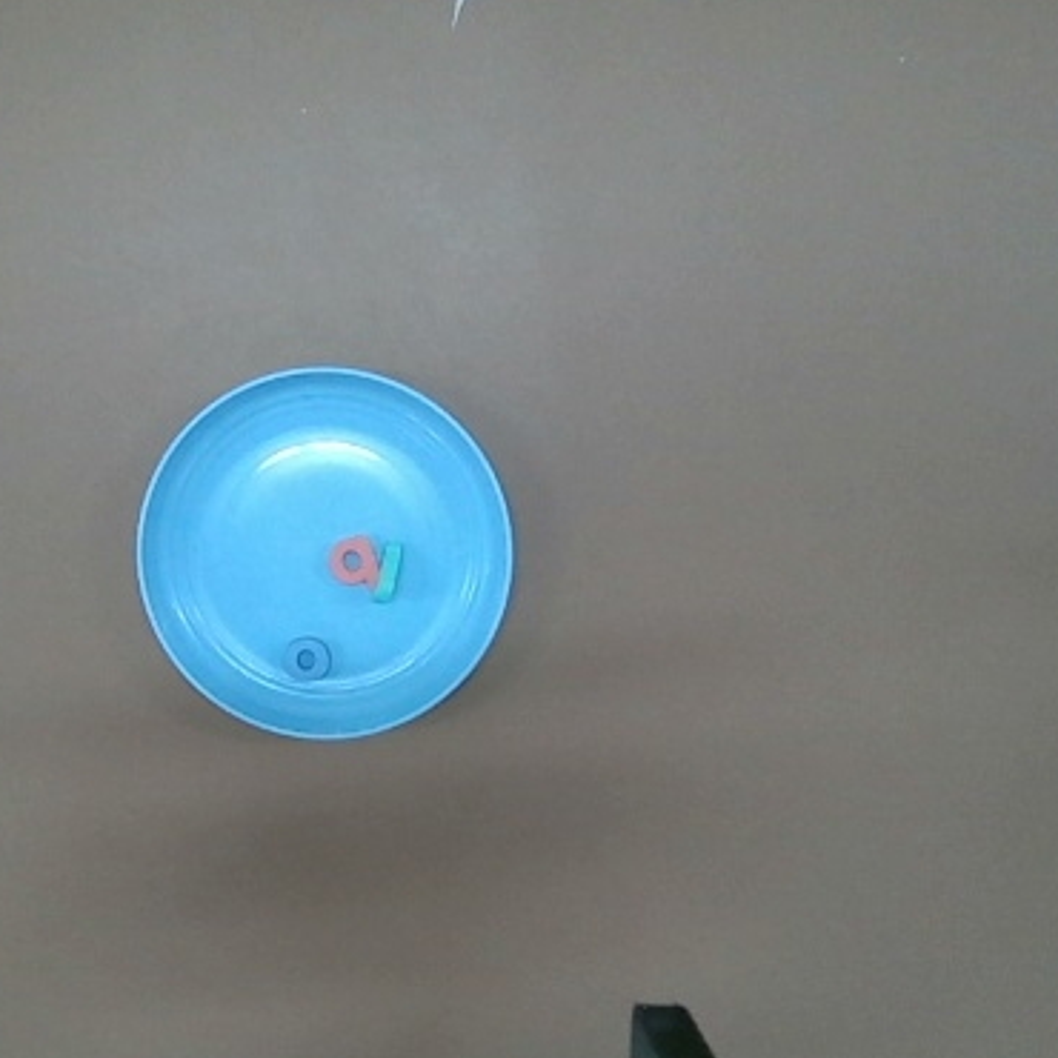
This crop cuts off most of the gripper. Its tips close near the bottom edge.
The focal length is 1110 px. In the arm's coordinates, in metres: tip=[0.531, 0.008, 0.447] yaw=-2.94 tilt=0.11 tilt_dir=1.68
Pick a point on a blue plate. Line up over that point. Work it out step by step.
Blue plate: at (327, 541)
Going straight down, the gripper lands at: (366, 562)
Offset right in the image ≈ -0.021 m
Offset up in the image ≈ 0.011 m
Image right, in the arm's axes = (cos(yaw), sin(yaw)) = (cos(-2.94), sin(-2.94)) = (-0.980, -0.200)
Image up, in the arm's axes = (-sin(yaw), cos(yaw)) = (0.200, -0.980)
Move = offset right * image right + offset up * image up = -0.021 * (-0.980, -0.200) + 0.011 * (0.200, -0.980) = (0.023, -0.007) m
Goal = tip + move = (0.531, 0.008) + (0.023, -0.007) = (0.554, 0.001) m
Distance to move = sqrt(0.023^2 + (-0.007)^2) = 0.024 m
Lined up before moving (within 0.02 m)? 0.024 >= 0.02, so no
